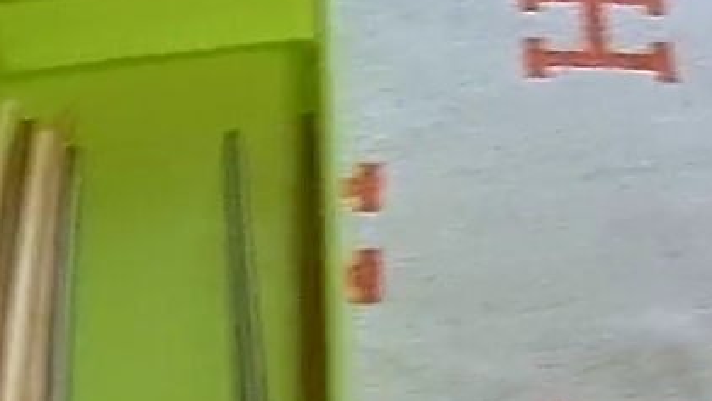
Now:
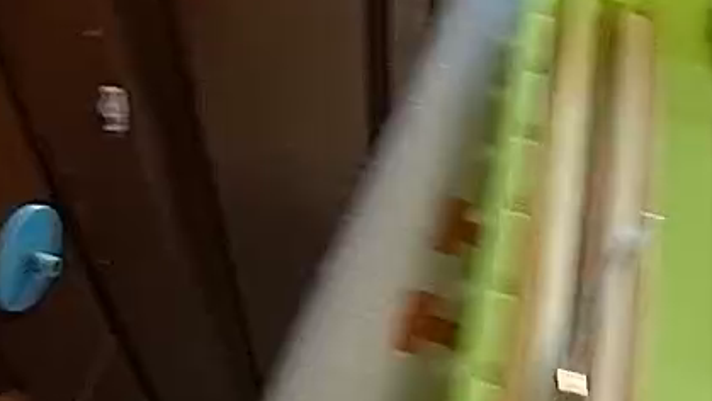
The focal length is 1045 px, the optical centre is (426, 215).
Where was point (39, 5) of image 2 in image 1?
out of view
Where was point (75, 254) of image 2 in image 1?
out of view
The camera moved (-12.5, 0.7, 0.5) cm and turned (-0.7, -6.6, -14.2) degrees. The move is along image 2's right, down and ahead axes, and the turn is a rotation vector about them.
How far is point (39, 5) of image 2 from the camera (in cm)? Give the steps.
Match in image 1: out of view, so can't triangulate
Estimated depth ≈ 29.6 cm
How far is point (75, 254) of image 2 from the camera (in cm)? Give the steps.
Match in image 1: out of view, so can't triangulate
Estimated depth ≈ 36.1 cm
